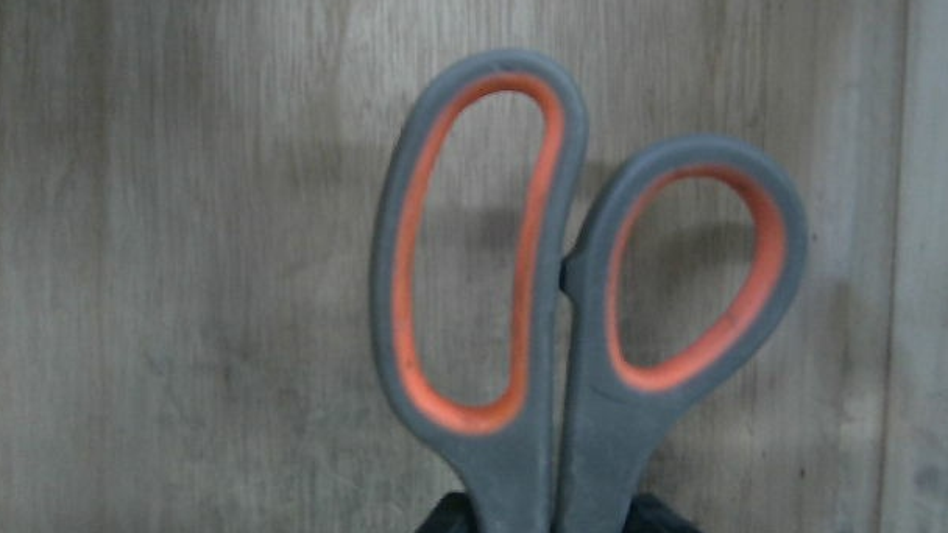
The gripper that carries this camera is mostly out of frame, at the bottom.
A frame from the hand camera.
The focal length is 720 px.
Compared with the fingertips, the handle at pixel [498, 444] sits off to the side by 1.1 centimeters to the left.
